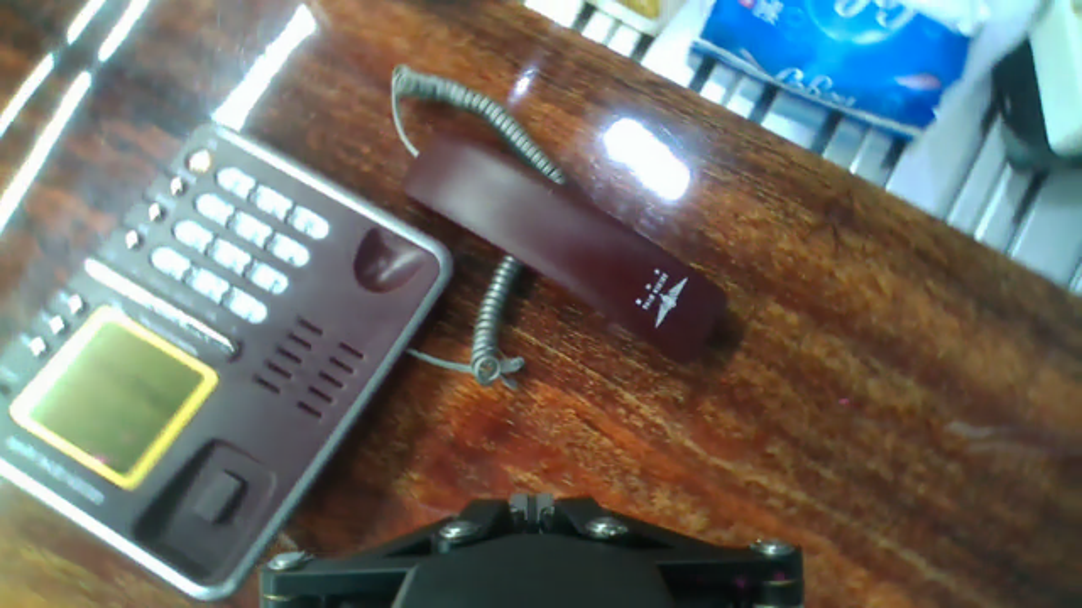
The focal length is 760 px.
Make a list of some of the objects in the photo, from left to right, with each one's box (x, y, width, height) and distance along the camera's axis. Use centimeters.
maroon telephone handset: [406, 137, 319, 224]; 40.7 cm
blue tissue pack: [695, 0, 275, 135]; 40.5 cm

